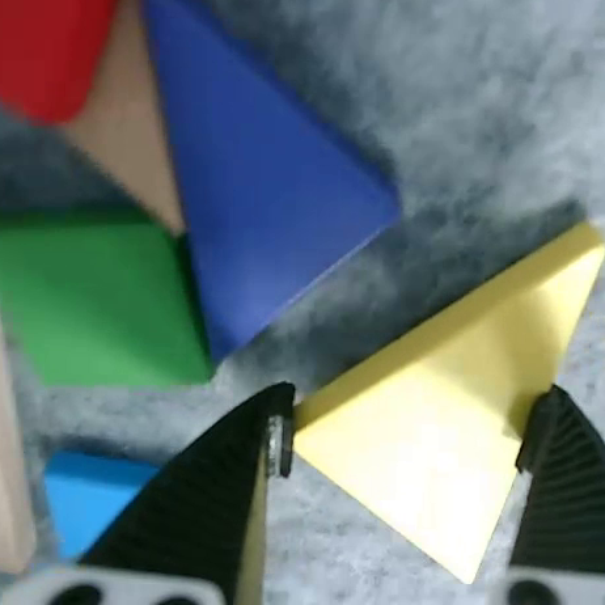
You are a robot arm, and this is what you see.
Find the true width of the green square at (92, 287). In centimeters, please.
~3.7 cm

